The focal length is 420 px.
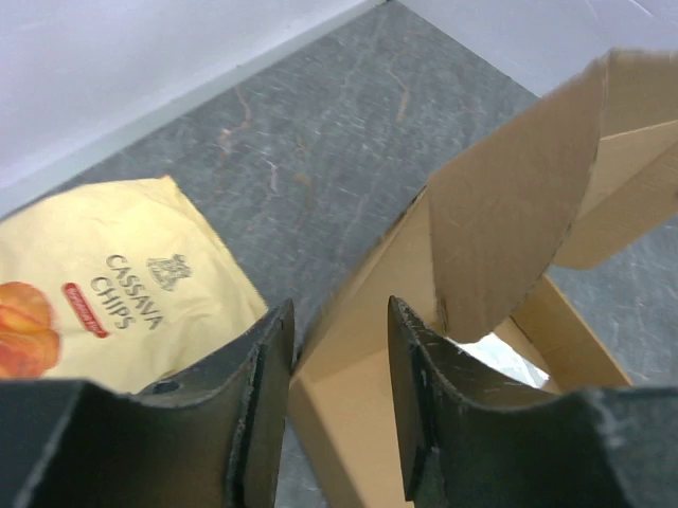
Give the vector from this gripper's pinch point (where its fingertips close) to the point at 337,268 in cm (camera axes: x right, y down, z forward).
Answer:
(-0.5, -0.7, 24.8)

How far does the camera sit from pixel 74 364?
0.26m

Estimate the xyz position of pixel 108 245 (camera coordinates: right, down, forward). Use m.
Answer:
(-0.178, -0.007, 0.309)

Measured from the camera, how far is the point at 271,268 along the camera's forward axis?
375mm

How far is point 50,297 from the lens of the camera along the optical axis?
10.99 inches

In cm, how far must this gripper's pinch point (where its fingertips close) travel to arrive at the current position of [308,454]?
19.8

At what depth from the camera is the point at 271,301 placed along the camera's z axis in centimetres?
35.8

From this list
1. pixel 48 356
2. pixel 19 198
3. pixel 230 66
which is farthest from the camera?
pixel 230 66

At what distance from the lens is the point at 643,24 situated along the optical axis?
60.6 centimetres

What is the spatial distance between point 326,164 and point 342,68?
7.47 inches

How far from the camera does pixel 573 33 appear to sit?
653mm

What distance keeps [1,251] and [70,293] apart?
5.3cm

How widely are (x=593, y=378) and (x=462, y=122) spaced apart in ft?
1.24

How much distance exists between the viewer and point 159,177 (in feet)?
1.27

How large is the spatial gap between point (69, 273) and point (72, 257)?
0.01 m

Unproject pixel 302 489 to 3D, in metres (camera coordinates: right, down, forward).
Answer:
(-0.031, 0.166, 0.292)

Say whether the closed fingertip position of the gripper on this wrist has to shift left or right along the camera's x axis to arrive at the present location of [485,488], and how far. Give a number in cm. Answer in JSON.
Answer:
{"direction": "right", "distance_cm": 2.0}

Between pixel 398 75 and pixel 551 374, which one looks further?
pixel 398 75

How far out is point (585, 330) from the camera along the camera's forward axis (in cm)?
37.9

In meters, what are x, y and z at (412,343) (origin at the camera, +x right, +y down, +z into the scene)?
(0.016, 0.022, 0.101)

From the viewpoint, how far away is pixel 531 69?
715mm

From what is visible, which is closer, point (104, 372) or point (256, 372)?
point (256, 372)

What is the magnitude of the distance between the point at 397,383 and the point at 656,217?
313mm

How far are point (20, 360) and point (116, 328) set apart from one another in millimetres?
56

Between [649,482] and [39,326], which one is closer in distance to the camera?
[649,482]

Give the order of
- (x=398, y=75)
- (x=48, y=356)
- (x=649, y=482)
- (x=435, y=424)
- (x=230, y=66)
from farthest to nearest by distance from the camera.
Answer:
(x=398, y=75)
(x=230, y=66)
(x=48, y=356)
(x=435, y=424)
(x=649, y=482)

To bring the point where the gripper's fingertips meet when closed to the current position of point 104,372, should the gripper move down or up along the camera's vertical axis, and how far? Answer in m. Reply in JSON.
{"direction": "down", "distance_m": 0.055}
